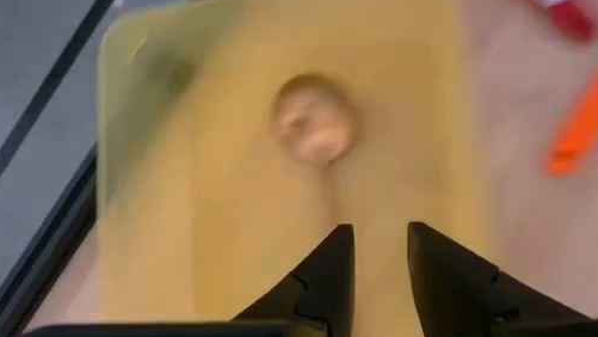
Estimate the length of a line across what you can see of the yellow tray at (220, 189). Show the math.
Actual size ≈ 20.7 cm
Edge pixels: (99, 188), (478, 163)
Size in the image = √((478 − 99)² + (188 − 163)²) = 380 px
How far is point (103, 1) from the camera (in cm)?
135.7
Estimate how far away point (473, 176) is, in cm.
22.1
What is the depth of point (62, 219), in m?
0.269
